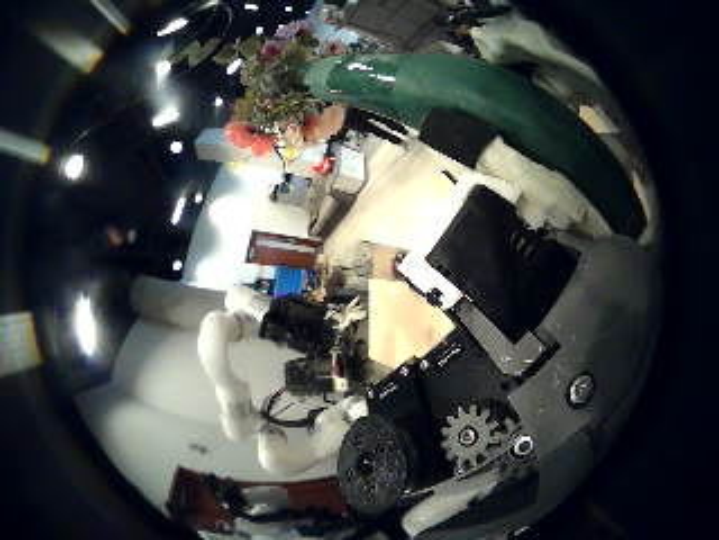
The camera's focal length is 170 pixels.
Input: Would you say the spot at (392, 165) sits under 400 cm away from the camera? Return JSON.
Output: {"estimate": true}
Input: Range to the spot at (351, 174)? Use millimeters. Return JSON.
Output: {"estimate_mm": 2661}
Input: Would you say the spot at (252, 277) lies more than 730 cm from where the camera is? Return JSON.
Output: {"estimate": false}
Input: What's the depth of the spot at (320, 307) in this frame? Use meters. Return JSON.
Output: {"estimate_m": 0.338}
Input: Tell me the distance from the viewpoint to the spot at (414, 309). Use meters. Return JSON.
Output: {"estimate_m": 0.632}
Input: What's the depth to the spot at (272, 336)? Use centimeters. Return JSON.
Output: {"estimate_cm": 29.0}
